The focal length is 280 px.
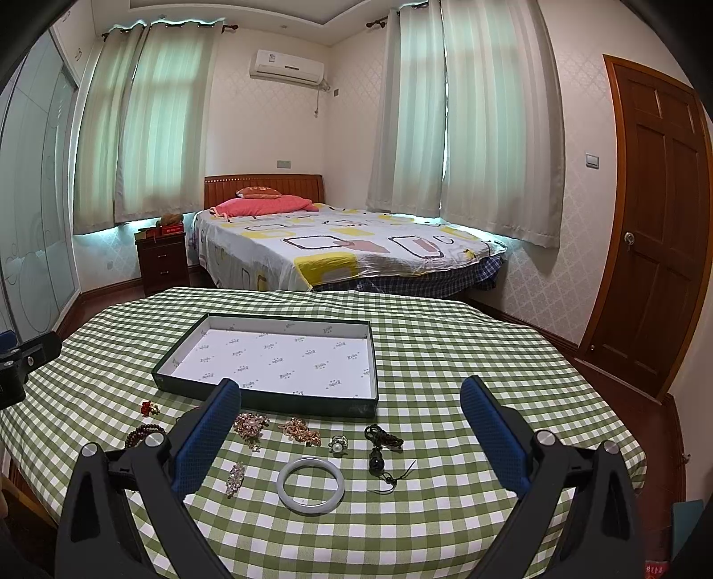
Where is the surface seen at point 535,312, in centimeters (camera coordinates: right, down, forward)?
(122.1, 4.4, 147.9)

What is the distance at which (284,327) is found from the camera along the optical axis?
51.1 cm

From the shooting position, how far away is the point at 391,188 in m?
2.146

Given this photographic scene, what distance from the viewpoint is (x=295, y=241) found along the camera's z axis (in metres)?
1.009

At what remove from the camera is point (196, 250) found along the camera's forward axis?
2.147 meters

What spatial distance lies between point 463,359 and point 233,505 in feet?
1.403

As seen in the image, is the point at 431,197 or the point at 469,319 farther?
the point at 431,197

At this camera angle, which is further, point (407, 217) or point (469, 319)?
point (407, 217)

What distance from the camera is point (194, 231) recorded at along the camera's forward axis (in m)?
2.106

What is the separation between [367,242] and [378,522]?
3.326ft

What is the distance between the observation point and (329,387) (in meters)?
0.383

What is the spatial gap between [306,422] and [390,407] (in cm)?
11.4

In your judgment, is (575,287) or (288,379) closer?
(288,379)

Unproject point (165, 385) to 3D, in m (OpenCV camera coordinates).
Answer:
(-0.269, 0.118, 0.325)

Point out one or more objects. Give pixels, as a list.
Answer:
- bangle (311, 489)

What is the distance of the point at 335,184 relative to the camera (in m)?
2.817

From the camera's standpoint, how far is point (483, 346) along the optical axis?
0.503m

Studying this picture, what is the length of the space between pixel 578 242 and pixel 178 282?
2.978 meters
